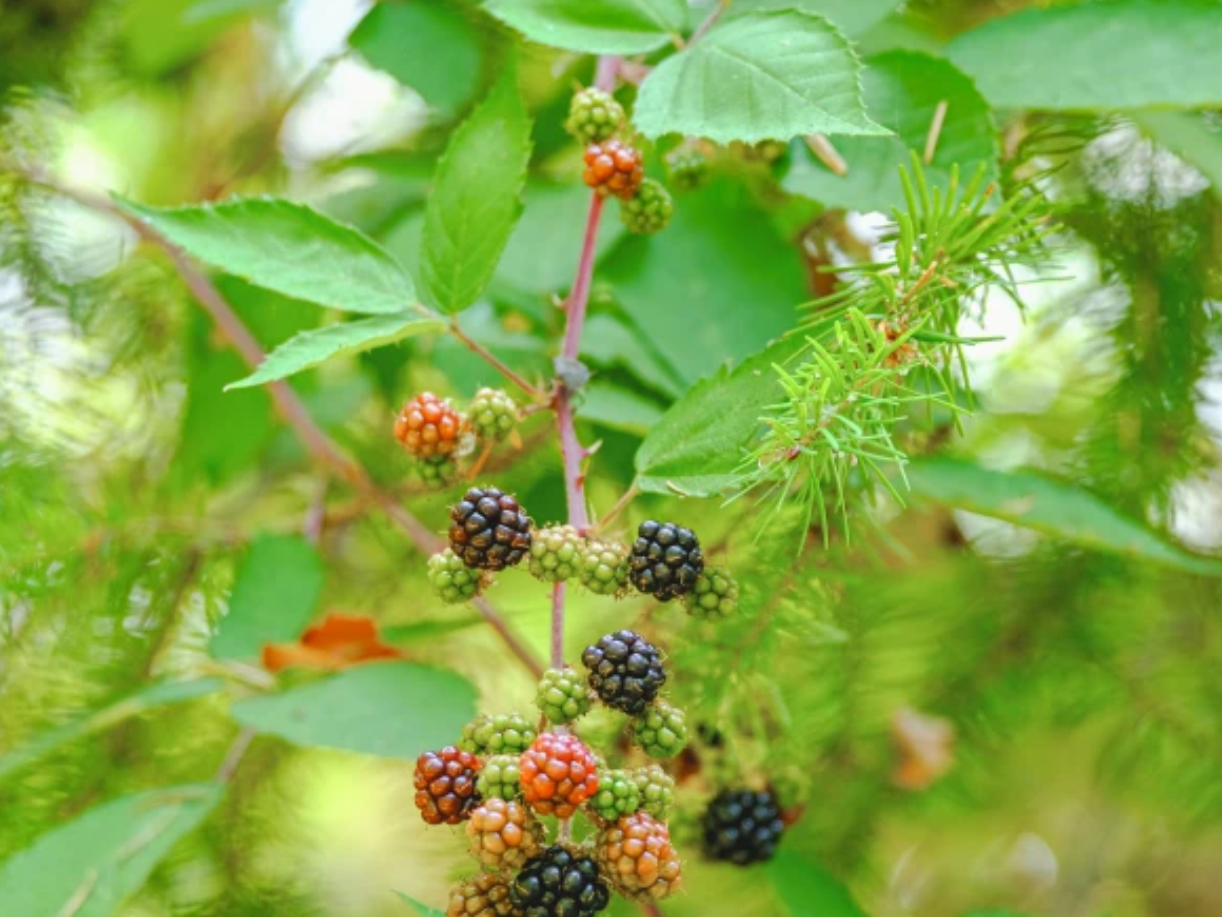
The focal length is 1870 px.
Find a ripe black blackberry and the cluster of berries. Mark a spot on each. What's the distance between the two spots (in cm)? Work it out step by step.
Ripe black blackberry: pixel (559, 888), depth ≈ 28.4 cm
Cluster of berries: pixel (616, 161), depth ≈ 33.6 cm
Difference across the image ≈ 12.0 cm
Depth difference = 33.6 - 28.4 = 5.2 cm
Distance = √(difference across the image² + depth difference²) = √(12.0² + 5.2²) = 13.1 cm
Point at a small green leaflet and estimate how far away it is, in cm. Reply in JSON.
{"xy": [1046, 509], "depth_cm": 37.2}
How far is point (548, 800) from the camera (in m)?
0.28
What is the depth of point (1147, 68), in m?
0.37
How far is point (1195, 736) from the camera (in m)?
0.50
